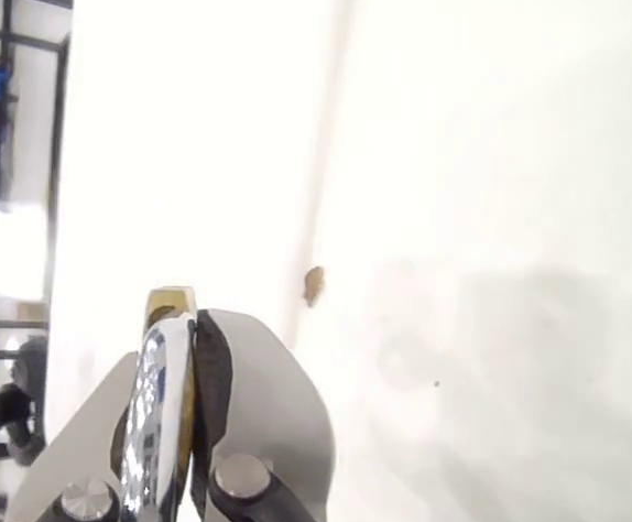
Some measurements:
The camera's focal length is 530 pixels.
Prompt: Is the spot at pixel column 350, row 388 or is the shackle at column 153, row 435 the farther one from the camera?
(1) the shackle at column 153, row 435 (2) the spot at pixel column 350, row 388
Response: 2

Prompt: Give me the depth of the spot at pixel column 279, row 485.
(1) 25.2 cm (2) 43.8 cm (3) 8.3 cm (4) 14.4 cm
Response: 3

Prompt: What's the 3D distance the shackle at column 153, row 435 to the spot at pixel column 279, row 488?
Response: 2.3 cm

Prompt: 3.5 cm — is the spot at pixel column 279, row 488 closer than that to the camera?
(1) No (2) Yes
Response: 1

